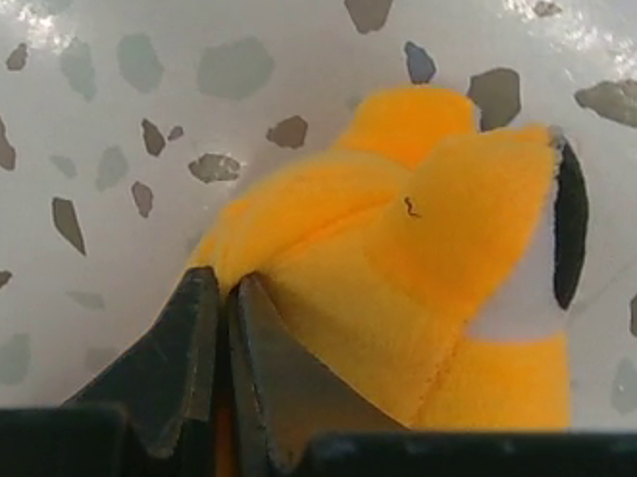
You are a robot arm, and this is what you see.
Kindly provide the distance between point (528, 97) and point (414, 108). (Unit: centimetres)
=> 3.1 centimetres
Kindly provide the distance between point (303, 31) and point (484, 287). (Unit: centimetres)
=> 8.9 centimetres
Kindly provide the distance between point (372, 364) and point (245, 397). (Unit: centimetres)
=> 5.1 centimetres
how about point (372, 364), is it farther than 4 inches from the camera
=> yes
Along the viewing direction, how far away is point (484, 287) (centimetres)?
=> 13.9 centimetres
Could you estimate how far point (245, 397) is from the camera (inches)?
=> 3.4 inches
